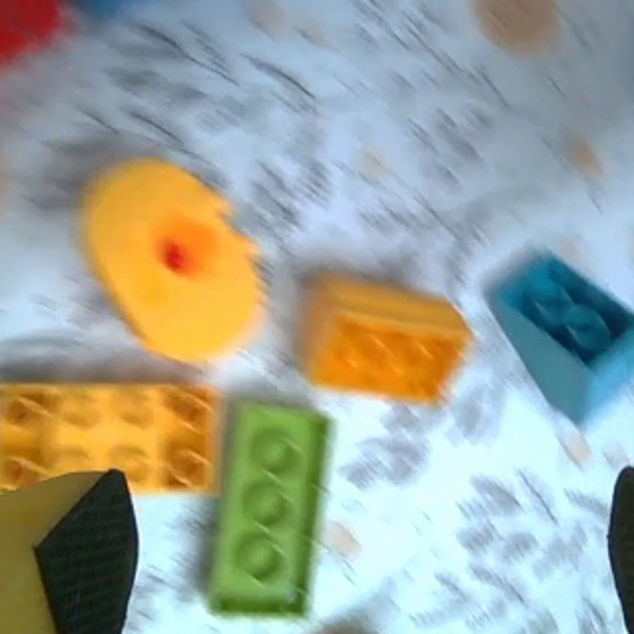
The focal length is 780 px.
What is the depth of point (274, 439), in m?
0.25
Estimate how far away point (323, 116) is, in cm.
28.5
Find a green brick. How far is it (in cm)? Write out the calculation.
Position in the image: (266, 505)
Opposite edges: (256, 614), (280, 403)
Apparent size = sqrt((280 - 256)**2 + (614 - 403)**2) = 212 px
Actual size ~ 6.5 cm
Depth = focal length * actual size / apparent size = 780 * 6.5 / 212 = 23.9 cm
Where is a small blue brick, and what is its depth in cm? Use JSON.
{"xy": [569, 329], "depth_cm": 27.9}
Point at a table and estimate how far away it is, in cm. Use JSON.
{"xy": [371, 102], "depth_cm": 29.3}
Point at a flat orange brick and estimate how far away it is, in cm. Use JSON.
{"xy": [102, 433], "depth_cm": 22.5}
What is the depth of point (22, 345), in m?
0.24
